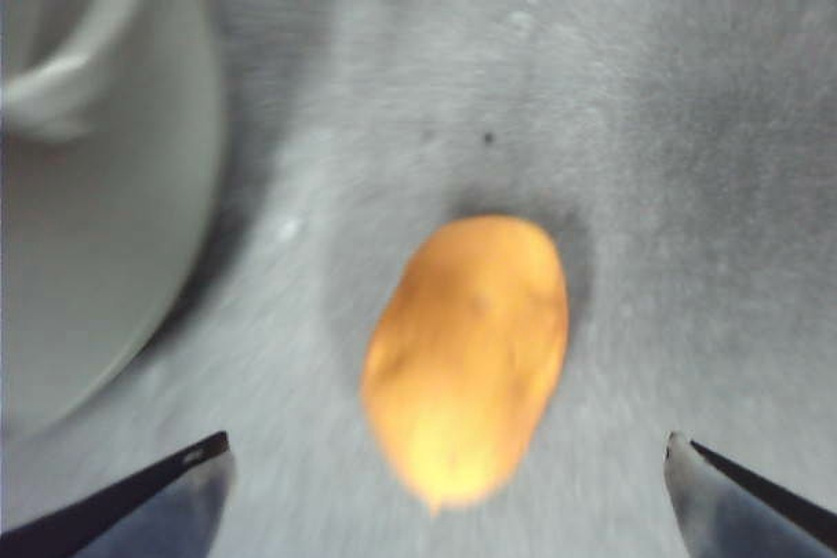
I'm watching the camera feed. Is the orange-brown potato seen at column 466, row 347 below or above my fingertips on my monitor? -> above
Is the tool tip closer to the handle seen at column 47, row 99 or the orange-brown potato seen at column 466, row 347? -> the orange-brown potato
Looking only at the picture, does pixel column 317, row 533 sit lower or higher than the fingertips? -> lower
